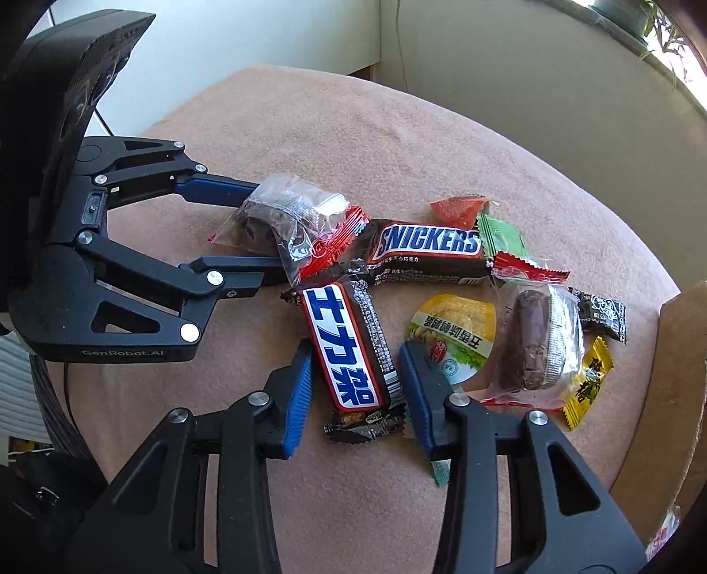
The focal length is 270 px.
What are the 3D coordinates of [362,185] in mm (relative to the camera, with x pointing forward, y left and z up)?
(167, -4, 59)

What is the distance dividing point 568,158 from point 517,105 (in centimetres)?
15.9

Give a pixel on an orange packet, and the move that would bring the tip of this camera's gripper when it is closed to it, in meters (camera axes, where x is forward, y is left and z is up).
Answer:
[455,208], offset (0.001, -0.051, 0.073)

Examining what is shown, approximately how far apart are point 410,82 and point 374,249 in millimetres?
626

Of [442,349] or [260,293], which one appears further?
[260,293]

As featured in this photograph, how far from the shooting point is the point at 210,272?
9.9 cm

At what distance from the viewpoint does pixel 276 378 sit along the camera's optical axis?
9.0cm

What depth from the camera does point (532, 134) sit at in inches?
17.20

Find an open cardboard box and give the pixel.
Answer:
(681, 353)

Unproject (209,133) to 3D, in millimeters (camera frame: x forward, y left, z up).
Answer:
(213, 144, 143)

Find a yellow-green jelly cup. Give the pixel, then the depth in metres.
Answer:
(455,331), 0.109 metres

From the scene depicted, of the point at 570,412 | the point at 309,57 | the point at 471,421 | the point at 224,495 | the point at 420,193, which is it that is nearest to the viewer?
the point at 224,495

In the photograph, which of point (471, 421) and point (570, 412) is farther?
point (570, 412)

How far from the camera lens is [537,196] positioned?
159mm

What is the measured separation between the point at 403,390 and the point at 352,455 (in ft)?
0.13

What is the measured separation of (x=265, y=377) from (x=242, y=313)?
3.6cm

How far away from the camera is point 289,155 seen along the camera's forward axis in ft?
0.60

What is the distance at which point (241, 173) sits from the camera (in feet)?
0.59

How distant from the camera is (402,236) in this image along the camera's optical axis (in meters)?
0.13

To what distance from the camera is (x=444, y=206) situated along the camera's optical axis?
0.448 feet
